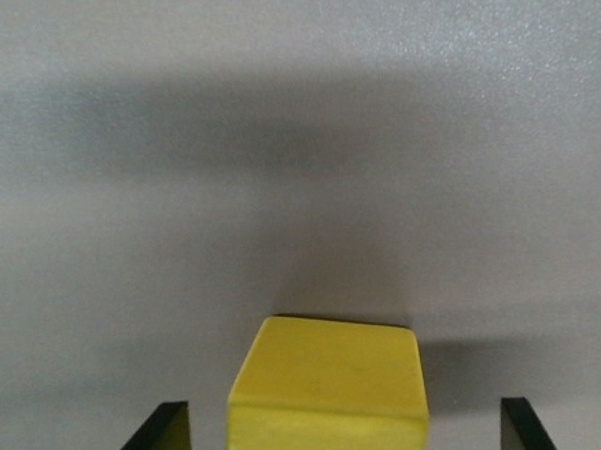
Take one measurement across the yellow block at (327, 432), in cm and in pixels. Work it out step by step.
Actual span ≈ 4.8 cm
Edge pixels: (229, 428), (426, 436)
Span in pixels = √((426 - 229)² + (436 - 428)²) = 197 px
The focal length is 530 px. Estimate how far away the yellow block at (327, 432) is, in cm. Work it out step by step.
Depth = focal length × actual span / span in pixels = 530 × 4.8 / 197 = 12.9 cm
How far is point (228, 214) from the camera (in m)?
0.163
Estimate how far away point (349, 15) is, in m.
0.149
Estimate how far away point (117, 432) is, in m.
0.182
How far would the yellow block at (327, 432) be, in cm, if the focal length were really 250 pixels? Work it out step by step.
Depth = focal length × actual span / span in pixels = 250 × 4.8 / 197 = 6.1 cm
